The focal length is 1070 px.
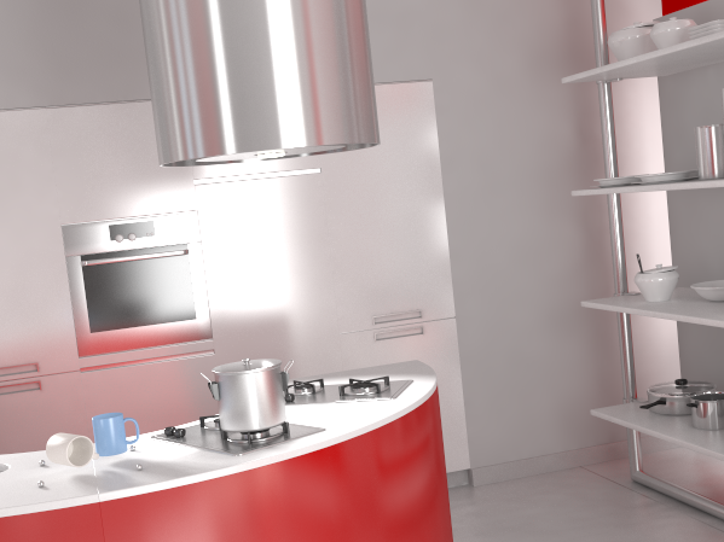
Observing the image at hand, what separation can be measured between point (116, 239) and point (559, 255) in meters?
2.19

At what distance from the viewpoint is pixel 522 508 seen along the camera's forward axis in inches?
193

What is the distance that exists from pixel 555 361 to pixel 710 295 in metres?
1.26

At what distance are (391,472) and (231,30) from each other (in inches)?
50.7

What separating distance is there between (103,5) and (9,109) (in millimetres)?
615

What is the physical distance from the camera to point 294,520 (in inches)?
108

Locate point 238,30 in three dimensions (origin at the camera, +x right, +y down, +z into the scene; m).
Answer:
(-0.32, -0.63, 2.82)

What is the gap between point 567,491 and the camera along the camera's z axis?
16.7 feet

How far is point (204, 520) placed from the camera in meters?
2.61

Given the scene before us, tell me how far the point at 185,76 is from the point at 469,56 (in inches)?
104

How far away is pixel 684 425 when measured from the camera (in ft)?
14.6

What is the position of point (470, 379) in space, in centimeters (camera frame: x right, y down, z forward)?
(54, 54, 534)

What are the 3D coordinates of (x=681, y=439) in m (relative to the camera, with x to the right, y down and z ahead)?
(1.27, 0.67, 4.21)

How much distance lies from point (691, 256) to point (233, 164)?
219 centimetres

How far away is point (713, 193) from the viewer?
4783 millimetres

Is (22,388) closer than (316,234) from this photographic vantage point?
Yes

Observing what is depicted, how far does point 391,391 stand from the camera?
3.37m

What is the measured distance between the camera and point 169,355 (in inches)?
194

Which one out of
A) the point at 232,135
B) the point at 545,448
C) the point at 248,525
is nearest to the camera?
the point at 248,525

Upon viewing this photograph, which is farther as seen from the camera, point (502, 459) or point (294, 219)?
point (502, 459)

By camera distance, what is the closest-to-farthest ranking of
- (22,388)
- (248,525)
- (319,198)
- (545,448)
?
(248,525), (22,388), (319,198), (545,448)

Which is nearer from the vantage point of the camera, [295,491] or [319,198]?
[295,491]

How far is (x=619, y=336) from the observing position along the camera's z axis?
507 cm
